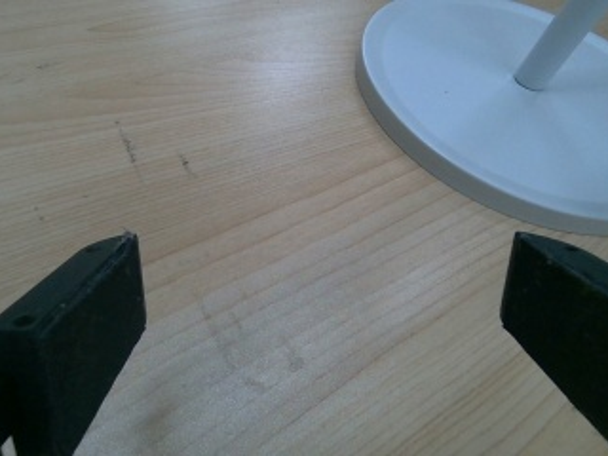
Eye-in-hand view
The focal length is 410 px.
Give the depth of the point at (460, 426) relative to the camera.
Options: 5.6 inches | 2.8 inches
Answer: 5.6 inches
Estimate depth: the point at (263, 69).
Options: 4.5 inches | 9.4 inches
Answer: 9.4 inches
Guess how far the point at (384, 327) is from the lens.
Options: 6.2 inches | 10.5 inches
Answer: 6.2 inches
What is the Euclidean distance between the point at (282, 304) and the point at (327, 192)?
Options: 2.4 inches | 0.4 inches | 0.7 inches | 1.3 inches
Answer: 2.4 inches
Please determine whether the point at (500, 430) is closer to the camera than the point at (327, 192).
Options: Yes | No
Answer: Yes
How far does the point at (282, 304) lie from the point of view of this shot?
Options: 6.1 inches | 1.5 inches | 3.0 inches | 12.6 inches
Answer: 6.1 inches
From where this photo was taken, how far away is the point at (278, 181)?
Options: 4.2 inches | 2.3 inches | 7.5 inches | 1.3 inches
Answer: 7.5 inches
